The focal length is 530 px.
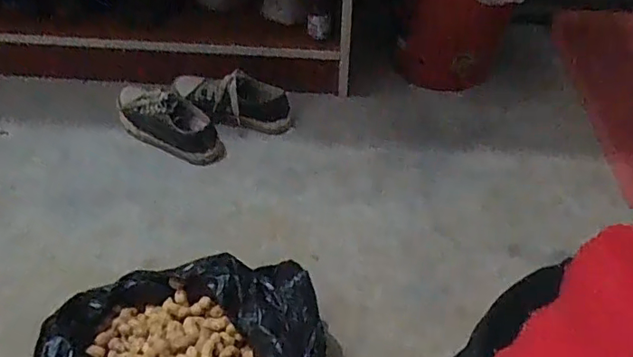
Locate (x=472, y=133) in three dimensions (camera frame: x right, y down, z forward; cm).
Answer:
(26.6, -7.6, 89.8)

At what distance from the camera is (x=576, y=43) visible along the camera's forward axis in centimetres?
99.7

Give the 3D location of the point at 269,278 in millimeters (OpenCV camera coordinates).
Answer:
(-54, 116, 608)

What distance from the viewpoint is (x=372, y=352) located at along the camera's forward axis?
64.9cm

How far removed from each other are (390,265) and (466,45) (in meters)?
0.479

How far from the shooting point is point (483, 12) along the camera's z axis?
2.862 feet

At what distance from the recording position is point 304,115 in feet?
3.020

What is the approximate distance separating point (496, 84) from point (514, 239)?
1.237 feet

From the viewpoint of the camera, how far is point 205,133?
865 mm

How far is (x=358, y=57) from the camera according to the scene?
98.8cm

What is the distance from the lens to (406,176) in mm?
840

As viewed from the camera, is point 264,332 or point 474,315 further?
point 474,315

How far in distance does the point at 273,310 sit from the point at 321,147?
0.375 metres

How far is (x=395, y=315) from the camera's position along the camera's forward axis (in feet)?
2.233

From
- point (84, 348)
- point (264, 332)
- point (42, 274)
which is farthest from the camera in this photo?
point (42, 274)

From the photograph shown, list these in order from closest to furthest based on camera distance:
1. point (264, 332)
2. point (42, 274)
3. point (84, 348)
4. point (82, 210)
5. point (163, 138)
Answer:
1. point (264, 332)
2. point (84, 348)
3. point (42, 274)
4. point (82, 210)
5. point (163, 138)

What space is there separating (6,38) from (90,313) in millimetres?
581

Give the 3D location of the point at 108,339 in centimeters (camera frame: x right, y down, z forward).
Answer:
(-24.7, 19.1, 62.6)

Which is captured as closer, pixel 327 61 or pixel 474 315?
pixel 474 315

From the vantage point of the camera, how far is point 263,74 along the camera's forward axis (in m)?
0.953

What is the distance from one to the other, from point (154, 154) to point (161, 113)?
6.8 centimetres

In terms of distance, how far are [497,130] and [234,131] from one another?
1.476 ft
